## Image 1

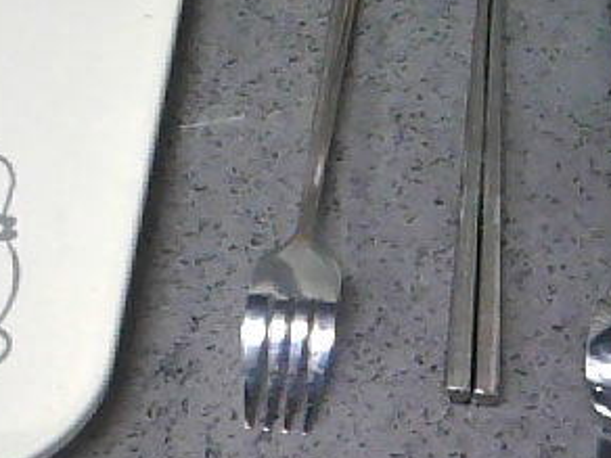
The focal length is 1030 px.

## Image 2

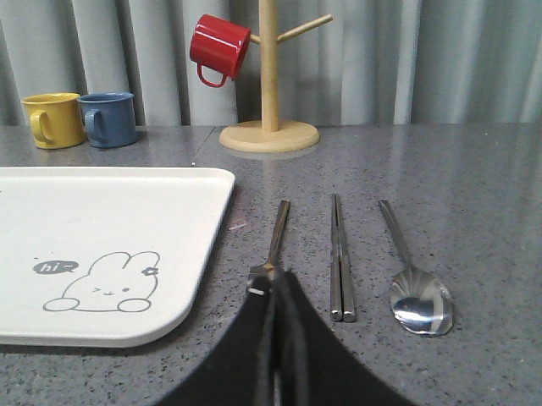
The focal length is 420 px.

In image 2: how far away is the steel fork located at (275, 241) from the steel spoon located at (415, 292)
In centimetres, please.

11.2

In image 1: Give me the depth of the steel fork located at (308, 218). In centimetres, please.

29.0

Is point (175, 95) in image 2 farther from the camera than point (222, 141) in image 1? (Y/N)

Y

